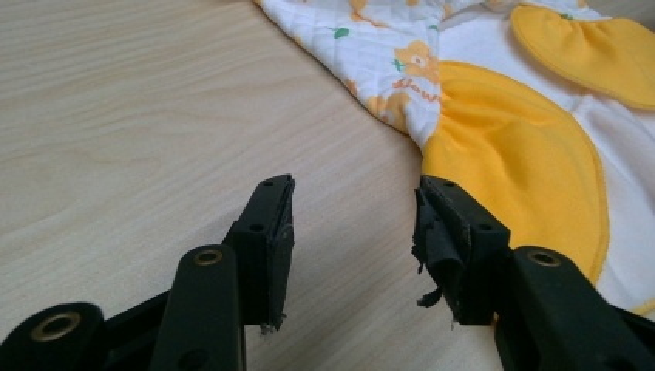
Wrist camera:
please estimate depth for the surface at (192, 96)
Use cm. Roughly is fine.
15
Could you estimate how far the surface at (405, 320) is from the camera in cm? Roughly is fine.
11
From where this photo was taken, how far away is the surface at (578, 34) in cm? Roughly is fine.
21
Estimate the camera's range to the surface at (547, 218). Use cm. Roughly is fine.
13
